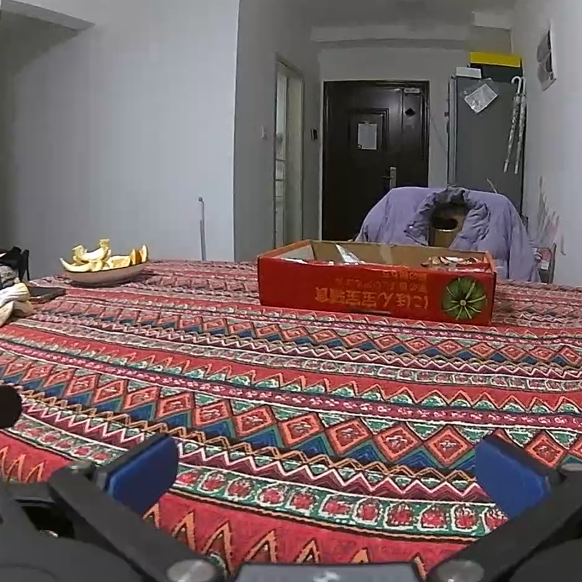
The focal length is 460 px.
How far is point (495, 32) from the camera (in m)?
3.166
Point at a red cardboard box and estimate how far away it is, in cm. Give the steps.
Position in the image: (307, 275)
Opposite edges: (258, 268), (494, 289)
Size in the image = sqrt((494 - 258)**2 + (289 - 268)**2) = 237 px
Physical size ~ 32.2 cm
Distance from the camera = focal length * physical size / size in the image = 460 * 32.2 / 237 = 62.5 cm
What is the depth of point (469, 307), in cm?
57.2
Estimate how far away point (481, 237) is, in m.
1.399
